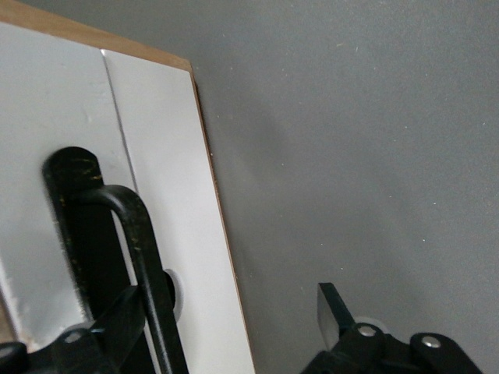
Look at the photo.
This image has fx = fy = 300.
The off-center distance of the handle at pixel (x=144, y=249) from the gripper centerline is 36 mm left.
